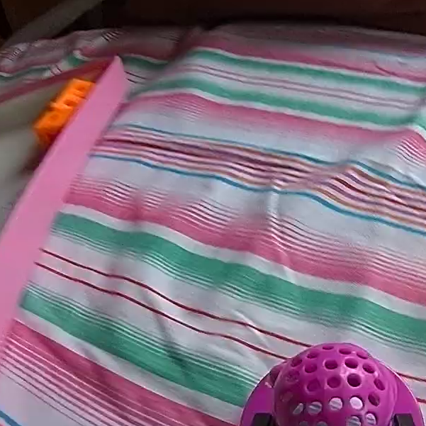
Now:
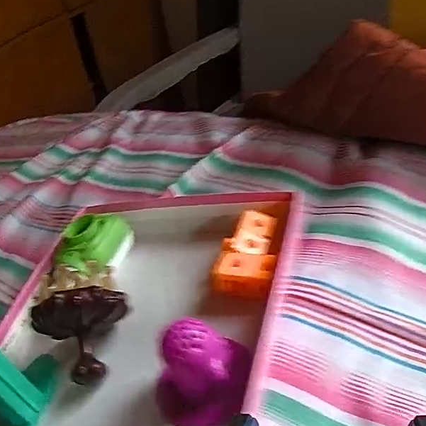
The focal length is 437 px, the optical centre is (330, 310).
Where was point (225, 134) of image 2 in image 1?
[88, 40]
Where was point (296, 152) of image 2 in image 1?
[145, 41]
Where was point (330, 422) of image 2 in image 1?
[105, 229]
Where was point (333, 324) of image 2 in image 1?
[129, 153]
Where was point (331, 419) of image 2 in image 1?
[106, 226]
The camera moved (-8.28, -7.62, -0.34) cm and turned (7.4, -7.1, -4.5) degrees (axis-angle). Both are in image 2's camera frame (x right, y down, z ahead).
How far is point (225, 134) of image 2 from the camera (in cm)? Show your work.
In image 1: (88, 40)
Lens distortion: too large to triangulate
Depth ≈ 41.4 cm
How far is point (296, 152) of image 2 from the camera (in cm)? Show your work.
In image 1: (145, 41)
Lens distortion: too large to triangulate
Depth ≈ 38.1 cm
